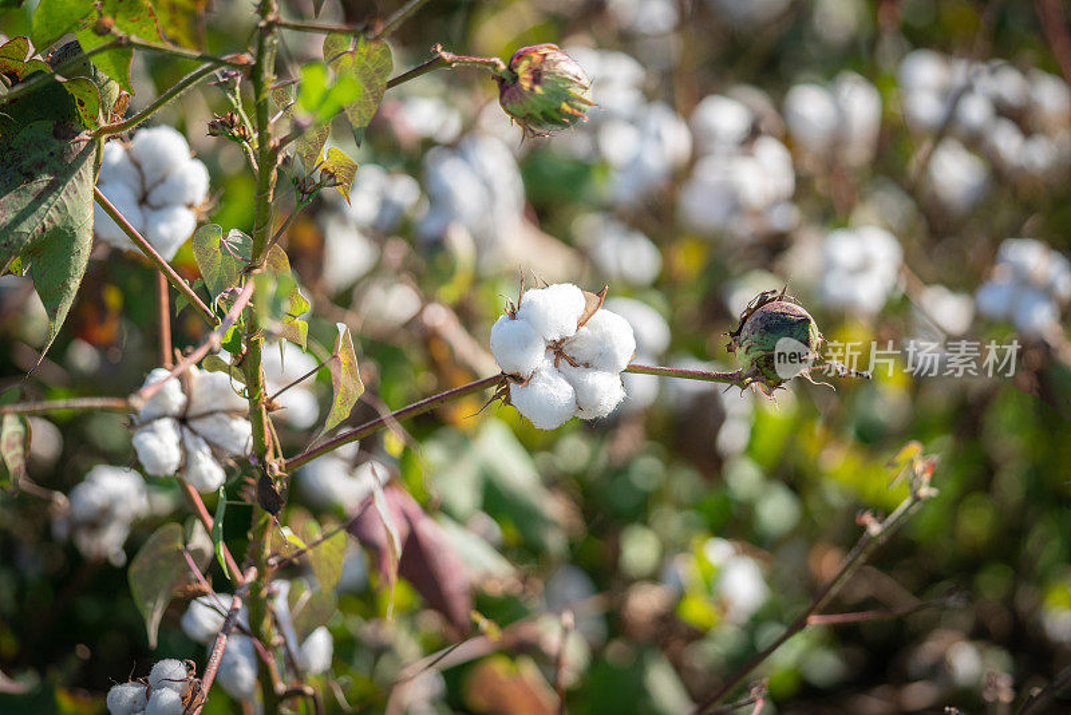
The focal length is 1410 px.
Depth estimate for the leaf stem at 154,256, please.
0.629 m
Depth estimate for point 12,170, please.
0.611 m
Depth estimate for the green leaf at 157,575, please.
0.706 m
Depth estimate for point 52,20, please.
0.594 m
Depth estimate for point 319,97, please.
0.535 m
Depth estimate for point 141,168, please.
0.722 m
